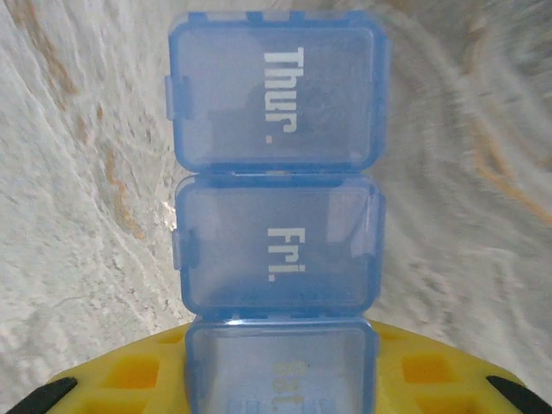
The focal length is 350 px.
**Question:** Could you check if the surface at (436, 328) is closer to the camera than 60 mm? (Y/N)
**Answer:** N

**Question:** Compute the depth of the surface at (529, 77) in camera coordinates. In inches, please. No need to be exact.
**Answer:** It's 3 in away.

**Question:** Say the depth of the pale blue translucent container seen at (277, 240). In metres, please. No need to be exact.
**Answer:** Somewhere near 0.06 m.

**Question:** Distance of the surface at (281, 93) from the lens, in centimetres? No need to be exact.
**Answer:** The depth is 6 cm.

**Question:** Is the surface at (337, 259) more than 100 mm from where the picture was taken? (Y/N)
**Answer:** N

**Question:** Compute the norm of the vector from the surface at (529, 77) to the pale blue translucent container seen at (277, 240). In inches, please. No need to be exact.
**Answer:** Close to 3 in.

